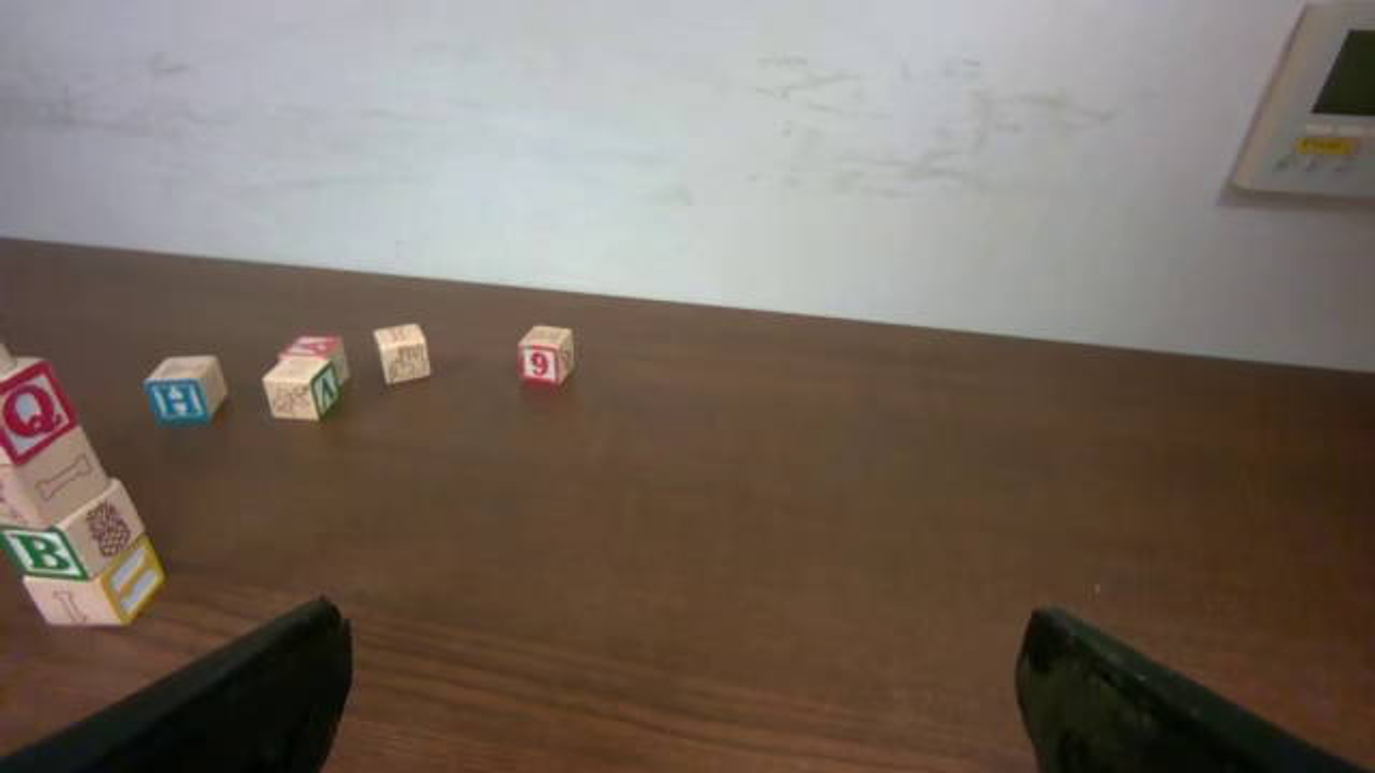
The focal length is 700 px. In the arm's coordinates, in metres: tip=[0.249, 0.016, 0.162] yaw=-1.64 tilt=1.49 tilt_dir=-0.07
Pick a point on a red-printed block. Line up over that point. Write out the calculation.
Red-printed block: at (546, 353)
Spot straight below the gripper: below the picture
Offset right in the picture ≈ -0.091 m
Offset up in the picture ≈ 0.370 m
Picture right, in the arm's axes = (cos(yaw), sin(yaw)) = (cos(-1.64), sin(-1.64)) = (-0.069, -0.998)
Picture up, in the arm's axes = (-sin(yaw), cos(yaw)) = (0.998, -0.069)
Move = offset right · picture right + offset up · picture up = -0.091 · (-0.069, -0.998) + 0.370 · (0.998, -0.069) = (0.376, 0.065) m
New position = tip + move = (0.249, 0.016) + (0.376, 0.065) = (0.625, 0.081) m
Length of the move = √(0.376² + 0.065²) = 0.382 m
Lined up before the move (within 0.02 m)? 0.382 ≥ 0.02, so no
